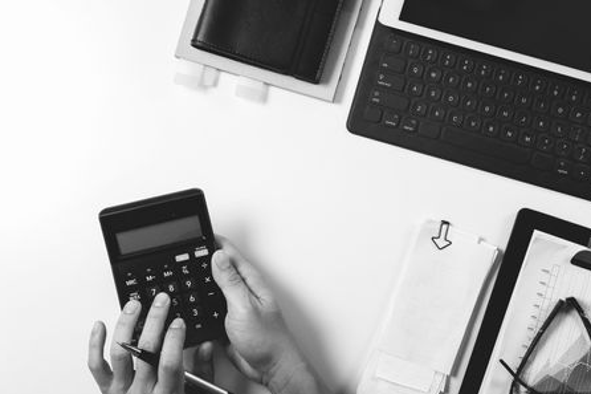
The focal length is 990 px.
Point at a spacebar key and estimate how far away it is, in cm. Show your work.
Location: (485, 146)
Edges: (443, 133), (529, 158)
Span in the image = sqrt((529 - 443)^2 + (158 - 133)^2) = 90 px
Actual span ≈ 8.9 cm
Depth = focal length * actual span / span in the image = 990 * 8.9 / 90 = 97.9 cm
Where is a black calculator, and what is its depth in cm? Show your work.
Location: (167, 260)
Edges: (134, 202), (211, 338)
Span in the image = sqrt((211 - 134)^2 + (338 - 202)^2) = 156 px
Actual span ≈ 15.3 cm
Depth = focal length * actual span / span in the image = 990 * 15.3 / 156 = 97.1 cm
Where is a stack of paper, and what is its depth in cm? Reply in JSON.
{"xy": [424, 325], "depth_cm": 98.4}
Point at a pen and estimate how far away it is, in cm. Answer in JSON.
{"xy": [187, 376], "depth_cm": 96.0}
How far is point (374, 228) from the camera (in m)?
0.999
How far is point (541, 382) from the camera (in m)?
0.980
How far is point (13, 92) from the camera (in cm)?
100.3
